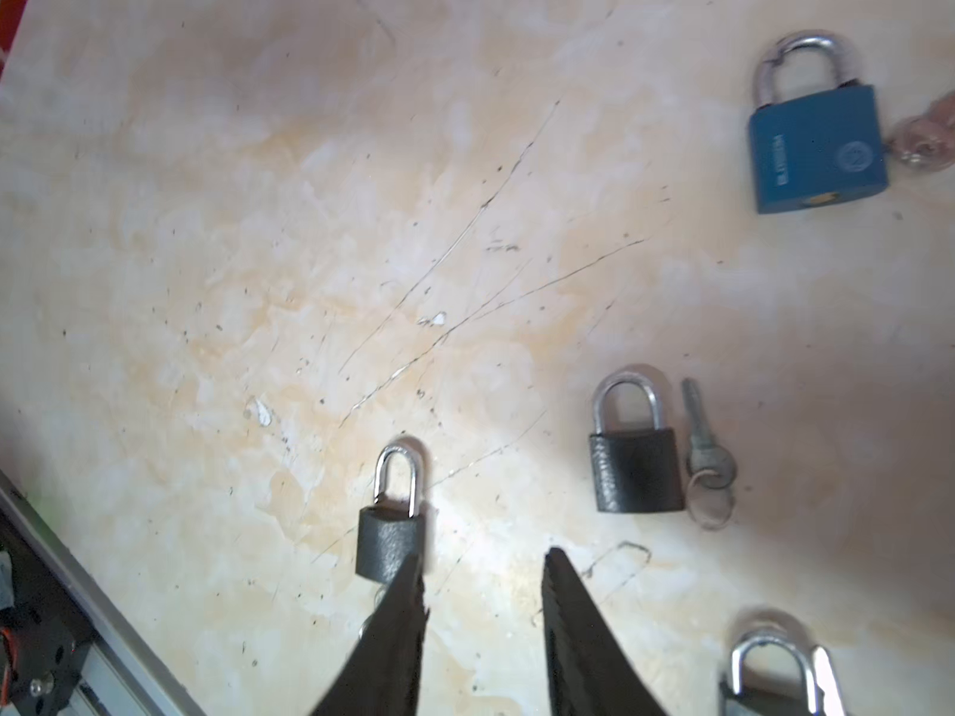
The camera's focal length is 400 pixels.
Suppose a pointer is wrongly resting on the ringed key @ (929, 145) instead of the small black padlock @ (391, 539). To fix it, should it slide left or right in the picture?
Left.
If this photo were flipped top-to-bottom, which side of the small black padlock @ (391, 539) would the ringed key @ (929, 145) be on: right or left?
Right.
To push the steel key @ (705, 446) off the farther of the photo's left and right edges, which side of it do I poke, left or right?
Right.
